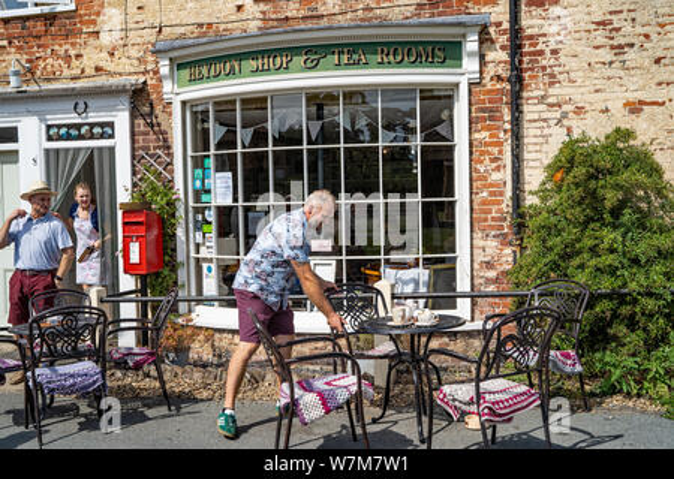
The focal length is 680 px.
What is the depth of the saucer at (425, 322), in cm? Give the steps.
Edges: (414, 323), (439, 321)
Actual size ≈ 17.4 cm
Size in the image = √((439 - 414)² + (323 - 321)²) = 25 px
Distance from the camera = focal length · actual size / size in the image = 680 · 17.4 / 25 = 473.3 cm
